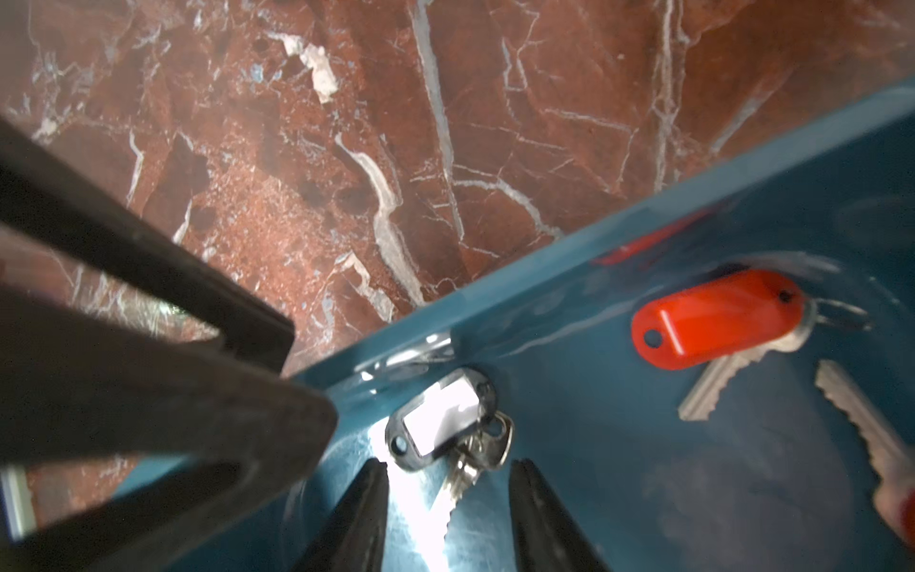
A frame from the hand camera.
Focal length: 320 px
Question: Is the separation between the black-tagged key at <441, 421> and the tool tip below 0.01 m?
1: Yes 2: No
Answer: 2: No

